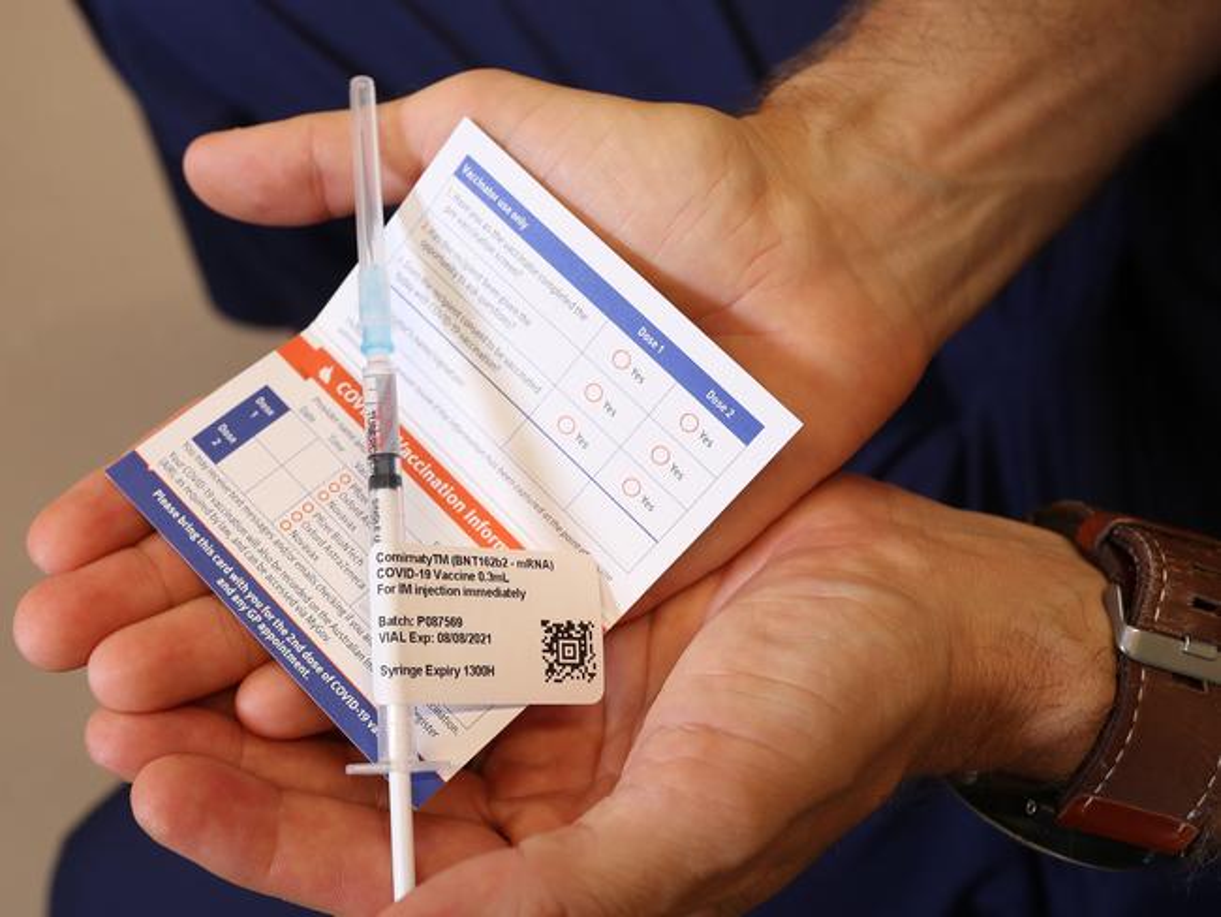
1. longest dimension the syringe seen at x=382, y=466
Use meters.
0.159 m
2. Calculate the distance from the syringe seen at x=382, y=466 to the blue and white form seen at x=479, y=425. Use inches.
1.0 in
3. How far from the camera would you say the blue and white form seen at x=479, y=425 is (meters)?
0.376 m
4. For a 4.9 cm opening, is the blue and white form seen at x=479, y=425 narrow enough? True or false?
False
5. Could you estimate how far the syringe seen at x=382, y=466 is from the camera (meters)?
0.361 m
